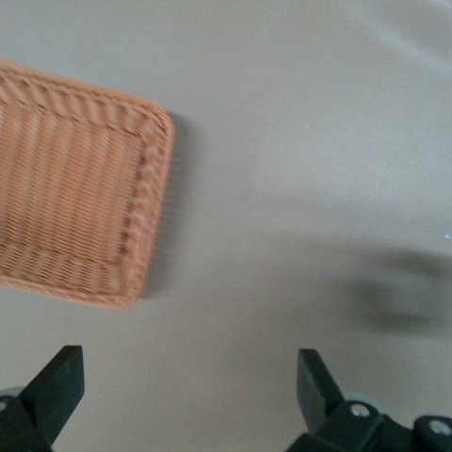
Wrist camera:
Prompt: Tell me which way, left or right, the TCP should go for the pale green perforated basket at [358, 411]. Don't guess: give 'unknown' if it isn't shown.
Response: unknown

